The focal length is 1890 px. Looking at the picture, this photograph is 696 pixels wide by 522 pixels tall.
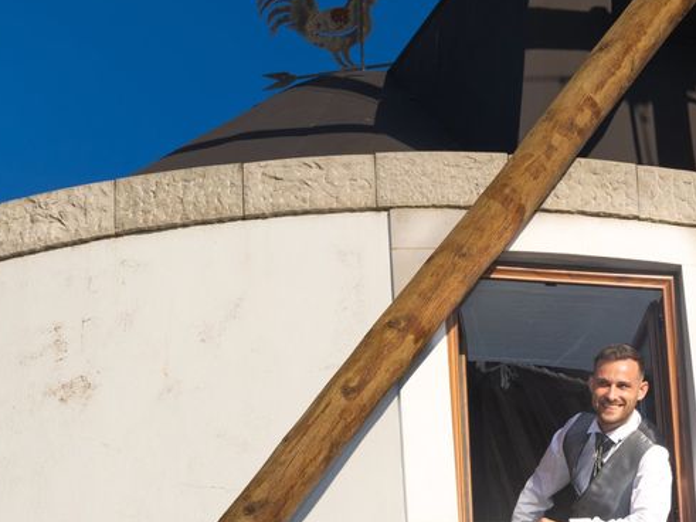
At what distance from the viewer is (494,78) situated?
15.5 m

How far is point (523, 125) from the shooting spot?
14693 mm

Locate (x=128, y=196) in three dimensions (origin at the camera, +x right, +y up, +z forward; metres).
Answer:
(-1.46, 0.43, 12.58)

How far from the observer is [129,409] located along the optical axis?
472 inches

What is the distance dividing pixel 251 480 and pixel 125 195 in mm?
2379

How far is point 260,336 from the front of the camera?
12081 millimetres

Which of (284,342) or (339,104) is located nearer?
(284,342)

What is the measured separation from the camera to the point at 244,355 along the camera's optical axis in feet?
39.5

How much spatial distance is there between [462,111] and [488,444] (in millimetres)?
4760

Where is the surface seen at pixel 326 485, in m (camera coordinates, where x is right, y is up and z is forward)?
(-0.13, -1.38, 11.61)

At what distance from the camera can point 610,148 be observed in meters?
14.6

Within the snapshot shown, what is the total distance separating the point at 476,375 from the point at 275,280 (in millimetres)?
1445

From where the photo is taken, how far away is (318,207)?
40.5 feet

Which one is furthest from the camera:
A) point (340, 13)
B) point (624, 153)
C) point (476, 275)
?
point (340, 13)

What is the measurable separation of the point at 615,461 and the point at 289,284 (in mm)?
2404

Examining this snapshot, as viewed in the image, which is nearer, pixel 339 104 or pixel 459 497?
pixel 459 497

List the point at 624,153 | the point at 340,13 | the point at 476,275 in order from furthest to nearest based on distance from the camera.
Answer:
the point at 340,13, the point at 624,153, the point at 476,275

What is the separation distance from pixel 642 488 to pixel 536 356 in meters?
1.13

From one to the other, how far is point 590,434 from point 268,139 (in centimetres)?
433

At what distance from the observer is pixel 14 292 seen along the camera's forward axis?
12.6 meters

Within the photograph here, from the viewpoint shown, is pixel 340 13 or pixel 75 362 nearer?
pixel 75 362

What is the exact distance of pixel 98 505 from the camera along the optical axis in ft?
38.6

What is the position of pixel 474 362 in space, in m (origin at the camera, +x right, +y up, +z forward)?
(0.82, -0.66, 12.30)
